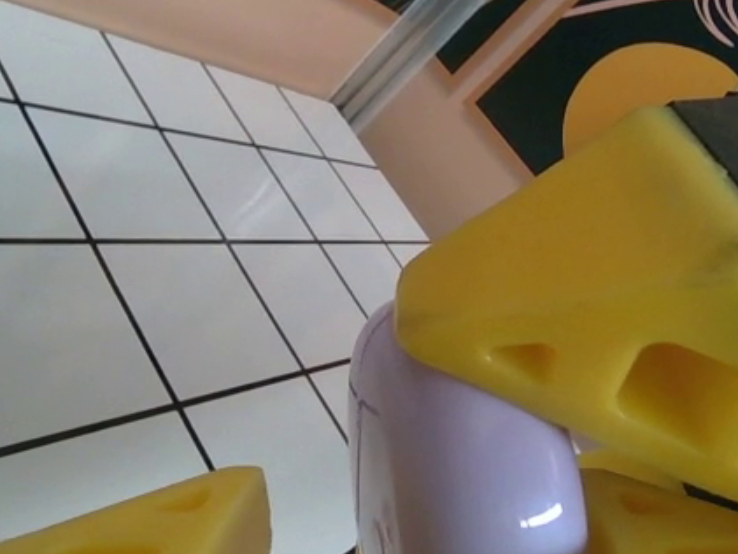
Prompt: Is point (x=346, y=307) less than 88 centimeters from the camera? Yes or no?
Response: Yes.

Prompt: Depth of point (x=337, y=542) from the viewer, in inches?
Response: 13.8 inches.

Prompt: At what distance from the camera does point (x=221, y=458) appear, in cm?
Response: 33.5 centimeters.

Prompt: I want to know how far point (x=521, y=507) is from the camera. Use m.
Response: 0.066 meters.

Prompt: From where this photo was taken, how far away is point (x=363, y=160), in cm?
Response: 71.1 centimeters.

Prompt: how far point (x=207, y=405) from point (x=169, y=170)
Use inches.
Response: 7.0 inches.

